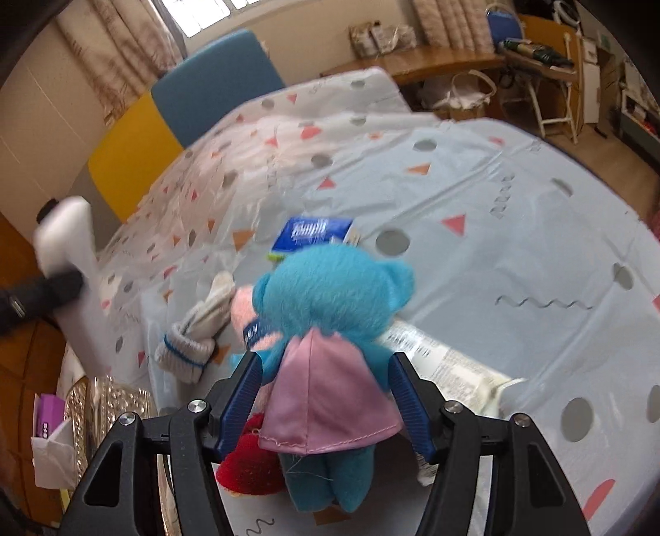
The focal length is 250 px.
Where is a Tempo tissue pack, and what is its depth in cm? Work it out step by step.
Pixel: (310, 232)
Edges: (273, 243), (353, 219)
Size in the image = √((353 − 273)² + (243 − 219)²) = 84 px
Actual size ≈ 8.0 cm
Depth = focal length × actual size / size in the image = 250 × 8.0 / 84 = 23.8 cm
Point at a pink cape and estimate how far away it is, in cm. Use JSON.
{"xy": [327, 398], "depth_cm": 9.9}
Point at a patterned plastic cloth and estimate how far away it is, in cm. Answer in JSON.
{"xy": [494, 206], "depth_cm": 19.4}
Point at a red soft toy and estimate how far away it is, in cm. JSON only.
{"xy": [246, 466], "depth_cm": 13.1}
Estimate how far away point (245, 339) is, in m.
0.18
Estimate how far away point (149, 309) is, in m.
0.31
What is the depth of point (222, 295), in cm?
22.8
